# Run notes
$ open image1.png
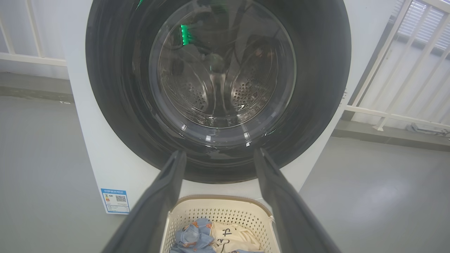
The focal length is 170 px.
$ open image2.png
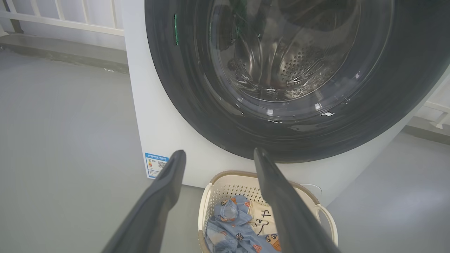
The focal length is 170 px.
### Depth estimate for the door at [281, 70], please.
About 35.5 cm.

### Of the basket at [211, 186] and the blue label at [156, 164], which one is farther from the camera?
The blue label.

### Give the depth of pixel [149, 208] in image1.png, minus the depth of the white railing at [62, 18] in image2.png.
-97.1 cm.

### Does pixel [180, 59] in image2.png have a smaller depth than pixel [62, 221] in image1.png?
Yes.

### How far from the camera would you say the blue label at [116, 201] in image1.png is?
About 49.0 cm.

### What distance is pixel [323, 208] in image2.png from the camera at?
About 41.5 cm.

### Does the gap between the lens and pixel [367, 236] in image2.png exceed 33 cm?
Yes.

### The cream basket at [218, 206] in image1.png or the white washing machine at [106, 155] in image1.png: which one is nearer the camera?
The white washing machine.

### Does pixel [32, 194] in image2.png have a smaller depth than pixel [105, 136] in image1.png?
No.

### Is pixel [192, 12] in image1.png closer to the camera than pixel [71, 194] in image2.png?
Yes.

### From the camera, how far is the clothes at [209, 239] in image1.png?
About 47.5 cm.

